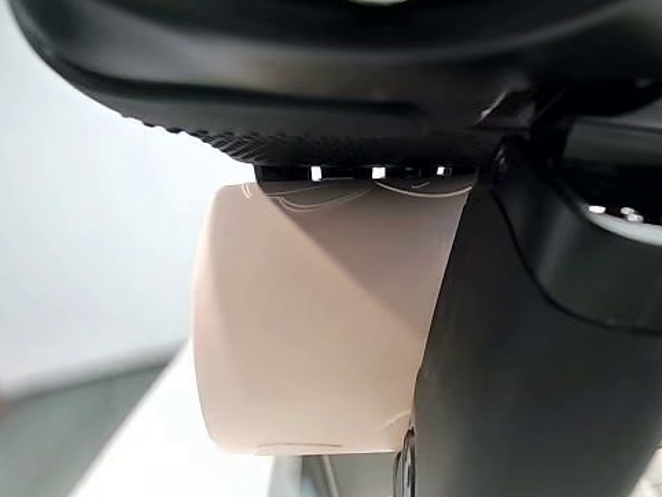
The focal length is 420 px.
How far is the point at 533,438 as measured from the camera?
6.1 cm

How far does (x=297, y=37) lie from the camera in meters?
0.05

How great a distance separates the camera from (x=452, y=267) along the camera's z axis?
2.74 inches

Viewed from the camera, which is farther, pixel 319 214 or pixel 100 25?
pixel 319 214

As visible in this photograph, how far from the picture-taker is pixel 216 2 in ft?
0.15

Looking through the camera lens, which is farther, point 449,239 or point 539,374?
point 449,239

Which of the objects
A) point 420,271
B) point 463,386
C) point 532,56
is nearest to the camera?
point 532,56

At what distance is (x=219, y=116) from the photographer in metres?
0.06

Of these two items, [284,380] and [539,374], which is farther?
[284,380]

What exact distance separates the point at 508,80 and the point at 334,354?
0.218 ft

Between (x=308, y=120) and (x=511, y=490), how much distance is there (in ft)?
0.22

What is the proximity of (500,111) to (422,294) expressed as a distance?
43 mm

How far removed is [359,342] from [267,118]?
0.05 m

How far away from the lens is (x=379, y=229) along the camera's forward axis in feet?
0.30

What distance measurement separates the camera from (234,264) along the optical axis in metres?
0.10

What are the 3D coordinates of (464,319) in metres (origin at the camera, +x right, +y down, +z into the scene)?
(0.022, 0.012, 0.065)

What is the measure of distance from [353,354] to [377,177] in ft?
0.14

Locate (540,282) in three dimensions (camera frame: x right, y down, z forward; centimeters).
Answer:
(2.8, 0.5, 5.3)

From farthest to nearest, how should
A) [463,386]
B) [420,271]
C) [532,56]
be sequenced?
[420,271] → [463,386] → [532,56]

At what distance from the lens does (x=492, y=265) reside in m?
0.06

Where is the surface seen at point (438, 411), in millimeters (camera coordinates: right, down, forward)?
(19, 29, 73)

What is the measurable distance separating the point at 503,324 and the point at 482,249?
0.038 ft

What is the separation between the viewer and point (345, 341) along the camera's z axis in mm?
92
